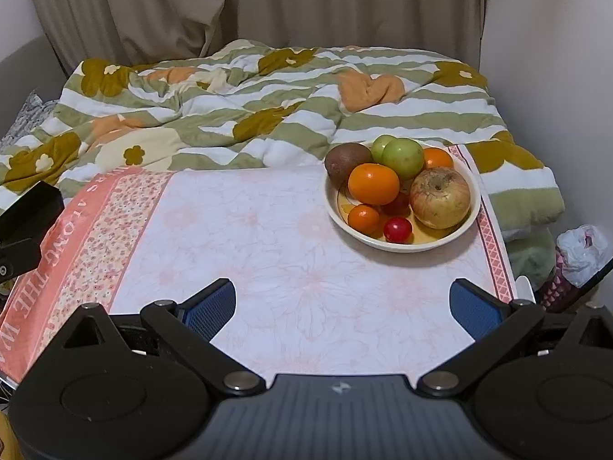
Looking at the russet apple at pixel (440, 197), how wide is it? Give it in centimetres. 7.1 centimeters
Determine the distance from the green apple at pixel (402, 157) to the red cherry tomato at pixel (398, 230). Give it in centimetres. 8.6 centimeters
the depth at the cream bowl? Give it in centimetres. 36.7 centimeters
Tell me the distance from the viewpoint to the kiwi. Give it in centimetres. 41.0 centimeters
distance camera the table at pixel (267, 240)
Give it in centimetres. 40.5 centimeters
